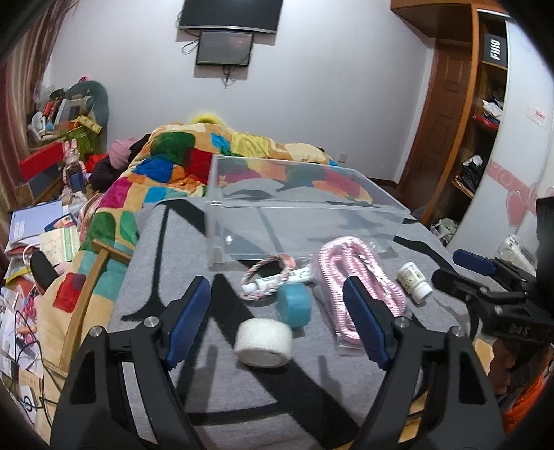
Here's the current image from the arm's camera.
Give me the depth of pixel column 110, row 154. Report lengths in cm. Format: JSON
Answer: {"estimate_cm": 68.6}
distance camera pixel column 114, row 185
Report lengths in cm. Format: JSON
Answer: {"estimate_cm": 46.9}
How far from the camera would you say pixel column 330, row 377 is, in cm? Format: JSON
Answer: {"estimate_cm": 13.1}
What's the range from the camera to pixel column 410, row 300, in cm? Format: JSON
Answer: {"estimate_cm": 20.6}
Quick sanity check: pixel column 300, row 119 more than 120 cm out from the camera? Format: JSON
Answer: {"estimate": true}
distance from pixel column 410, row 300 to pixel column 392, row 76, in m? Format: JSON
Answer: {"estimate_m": 2.301}
